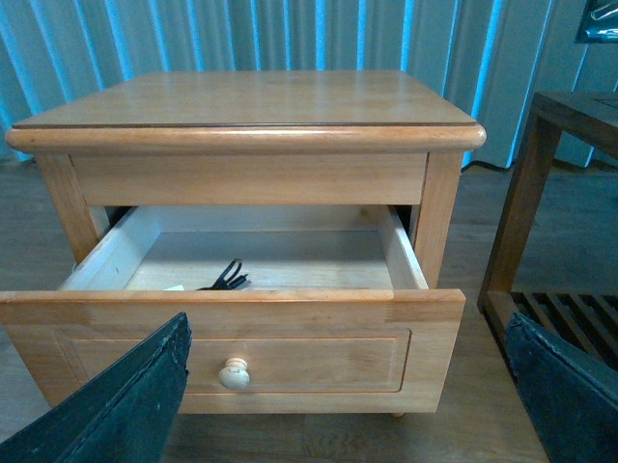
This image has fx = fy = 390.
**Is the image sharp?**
Yes, the image is mostly sharp and clear.

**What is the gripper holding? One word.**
Nothing

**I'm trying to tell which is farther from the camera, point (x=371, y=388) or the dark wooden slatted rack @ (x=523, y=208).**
dark wooden slatted rack @ (x=523, y=208)

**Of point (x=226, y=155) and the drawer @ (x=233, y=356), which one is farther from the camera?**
point (x=226, y=155)

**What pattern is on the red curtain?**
The curtain is blue, not red.

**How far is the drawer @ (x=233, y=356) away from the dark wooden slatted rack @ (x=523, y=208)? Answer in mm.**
623

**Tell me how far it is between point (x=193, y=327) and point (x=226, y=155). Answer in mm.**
176

